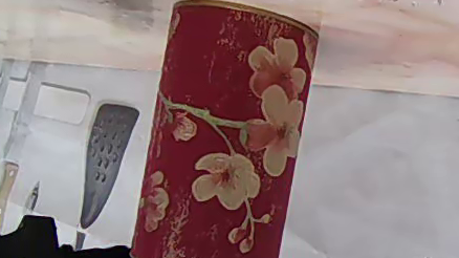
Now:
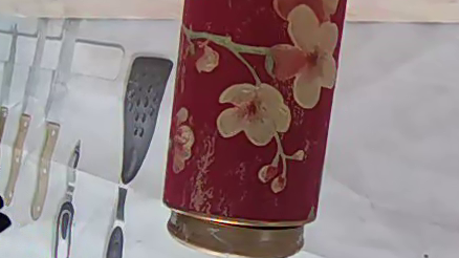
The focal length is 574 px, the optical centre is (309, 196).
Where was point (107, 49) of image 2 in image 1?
[73, 94]
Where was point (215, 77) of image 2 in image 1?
[192, 145]
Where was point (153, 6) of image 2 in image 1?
[124, 59]
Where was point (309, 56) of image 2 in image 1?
[279, 130]
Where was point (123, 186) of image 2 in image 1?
[81, 230]
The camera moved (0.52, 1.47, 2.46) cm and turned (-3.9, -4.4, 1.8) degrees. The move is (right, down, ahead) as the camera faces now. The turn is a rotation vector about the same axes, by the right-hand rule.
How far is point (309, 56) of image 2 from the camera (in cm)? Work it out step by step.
In image 1: (279, 130)
Lens distortion: small
Corrected for the turn = (279, 130) rotated by (3.9, 4.4, -1.8) degrees = (320, 90)
Disparity in y = 90 - 56 = 34 px
Pixels from centre = 90 - 196 = -106 px
Depth = (focal length × move down - pixels from centre × move ahead) / disparity = (574 × 1.47 - (-106) × 2.46) / 34 = (843.78 - (-260.76)) / 34 = 1104.54 / 34 = 32.5 cm
